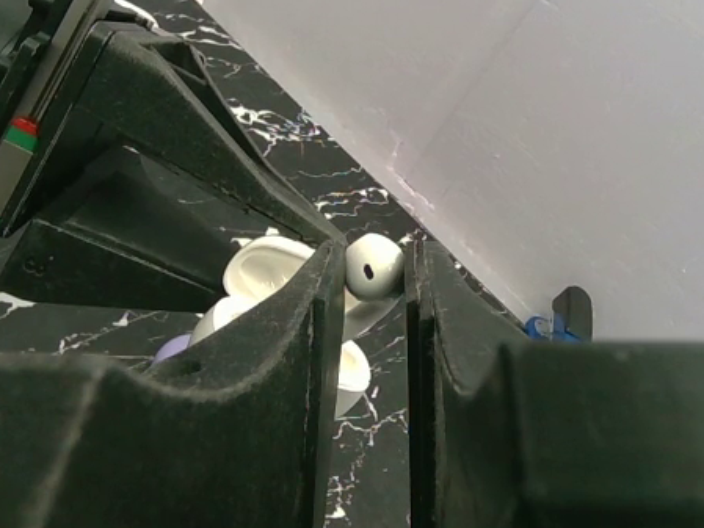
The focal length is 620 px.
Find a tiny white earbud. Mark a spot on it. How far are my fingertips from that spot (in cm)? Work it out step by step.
Where the fingertips would meet: pixel (376, 251), depth ≈ 14.9 cm
Tiny white earbud: pixel (375, 260), depth ≈ 14.9 cm
Forward = object depth - fingertip depth = 14.9 - 14.9 = 0.0 cm
Right of the fingertips ≈ 0.0 cm
Down from the fingertips ≈ 0.2 cm
Total distance = sqrt(forward^2 + right^2 + down^2) = sqrt(0.0^2 + 0.0^2 + 0.2^2) = 0.2 cm
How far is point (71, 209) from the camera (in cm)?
16.4
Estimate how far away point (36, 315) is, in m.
0.324
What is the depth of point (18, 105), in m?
0.151
